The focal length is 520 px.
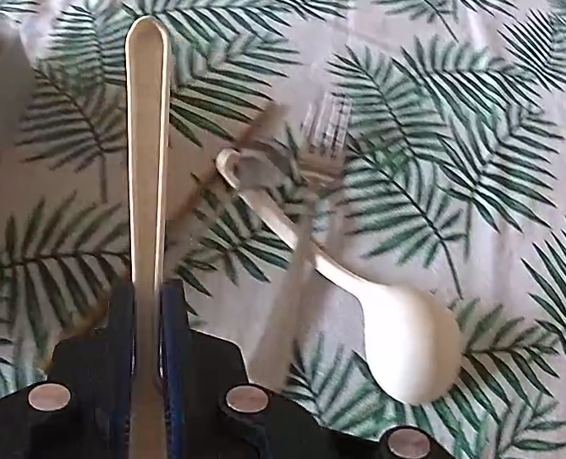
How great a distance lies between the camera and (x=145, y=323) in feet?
0.378

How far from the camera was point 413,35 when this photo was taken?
374 millimetres

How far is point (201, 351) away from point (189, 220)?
186mm

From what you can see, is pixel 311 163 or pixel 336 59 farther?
pixel 336 59

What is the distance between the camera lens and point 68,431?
0.073m

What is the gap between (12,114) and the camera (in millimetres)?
278

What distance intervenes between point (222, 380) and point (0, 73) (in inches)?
9.57

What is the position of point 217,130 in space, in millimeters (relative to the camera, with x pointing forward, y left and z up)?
(307, 39, 59)

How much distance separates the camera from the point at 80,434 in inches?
2.90

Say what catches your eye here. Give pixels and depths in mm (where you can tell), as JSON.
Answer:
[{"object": "cream plastic fork", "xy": [149, 138]}, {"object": "white ladle spoon", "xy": [396, 342], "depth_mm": 241}]

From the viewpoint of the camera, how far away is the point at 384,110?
332 millimetres

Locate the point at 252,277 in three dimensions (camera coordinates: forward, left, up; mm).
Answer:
(267, 15, -25)

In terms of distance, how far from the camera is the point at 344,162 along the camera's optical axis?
1.009ft

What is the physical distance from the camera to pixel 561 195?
321 millimetres

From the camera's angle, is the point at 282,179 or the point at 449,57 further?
the point at 449,57

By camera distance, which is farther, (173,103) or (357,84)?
(357,84)

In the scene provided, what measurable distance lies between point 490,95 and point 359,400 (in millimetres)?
235

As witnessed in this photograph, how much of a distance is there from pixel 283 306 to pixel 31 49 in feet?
0.815
